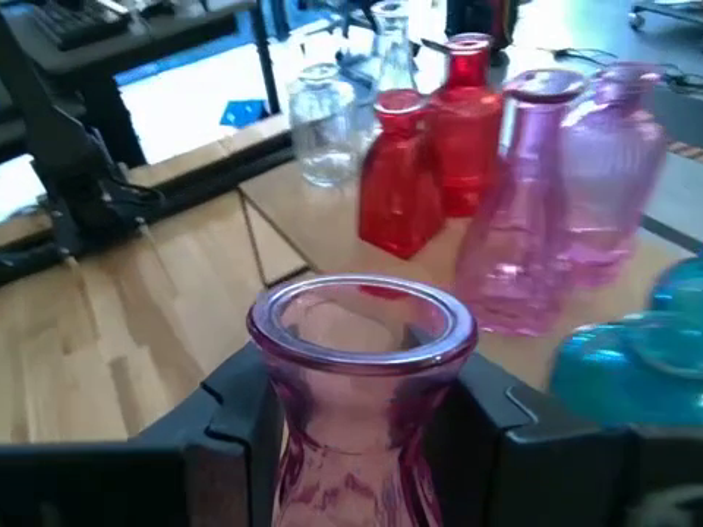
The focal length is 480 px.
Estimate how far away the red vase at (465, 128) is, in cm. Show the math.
Real size: about 13.1 cm
Edges: (465, 34), (465, 215)
Size in pixels = 215 - 34 = 181 px
Distance = focal length * real size / size in pixels = 480 * 13.1 / 181 = 34.7 cm
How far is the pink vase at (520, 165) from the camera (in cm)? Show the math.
Real size: about 14.7 cm
Edges: (506, 333), (528, 72)
Size in pixels = sqrt((528 - 506)^2 + (333 - 72)^2) = 262 px
Distance = focal length * real size / size in pixels = 480 * 14.7 / 262 = 26.9 cm
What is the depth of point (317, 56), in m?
3.30
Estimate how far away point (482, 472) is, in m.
0.06
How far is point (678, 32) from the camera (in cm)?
280.1
